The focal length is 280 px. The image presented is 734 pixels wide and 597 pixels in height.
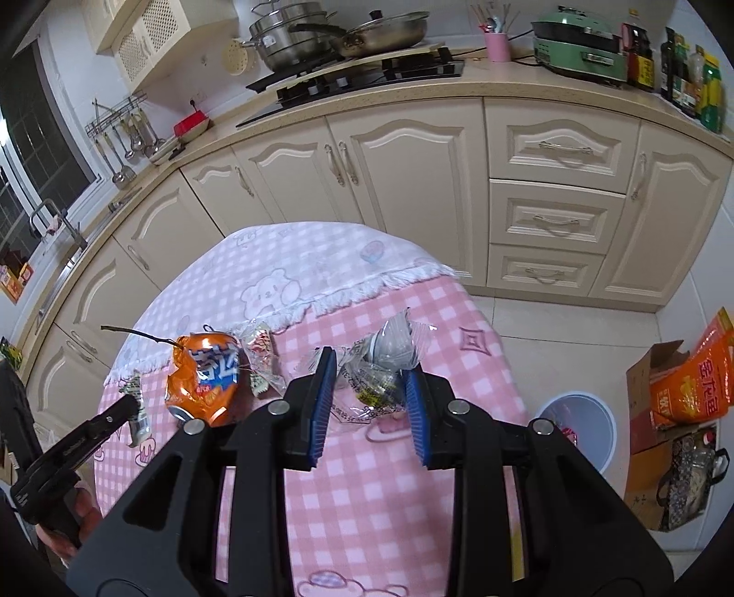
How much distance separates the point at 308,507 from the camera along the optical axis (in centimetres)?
15.7

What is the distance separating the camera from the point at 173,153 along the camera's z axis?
1134 mm

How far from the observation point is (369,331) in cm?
24.7

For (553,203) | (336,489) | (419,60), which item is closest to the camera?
(336,489)

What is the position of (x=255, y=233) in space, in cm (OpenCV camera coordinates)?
(-17.7, -7.7, 41.5)

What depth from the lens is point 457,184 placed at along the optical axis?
70.1cm

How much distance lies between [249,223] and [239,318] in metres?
0.966

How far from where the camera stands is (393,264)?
0.949 feet

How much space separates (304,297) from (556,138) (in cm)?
64.1

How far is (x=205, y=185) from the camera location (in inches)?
40.61

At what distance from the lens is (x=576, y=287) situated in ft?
2.634

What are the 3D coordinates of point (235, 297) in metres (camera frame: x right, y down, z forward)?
(-0.169, 0.019, 0.329)

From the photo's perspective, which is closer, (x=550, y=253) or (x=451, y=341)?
(x=451, y=341)

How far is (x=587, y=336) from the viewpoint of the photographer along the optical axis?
80.4 centimetres

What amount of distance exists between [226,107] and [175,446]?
1.820 m

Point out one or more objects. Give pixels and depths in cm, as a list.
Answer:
- tablecloth [390, 495]: 15.3 cm
- white bin [592, 413]: 49.3 cm

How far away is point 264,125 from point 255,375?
0.774 m

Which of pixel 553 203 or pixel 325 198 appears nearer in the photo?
pixel 553 203
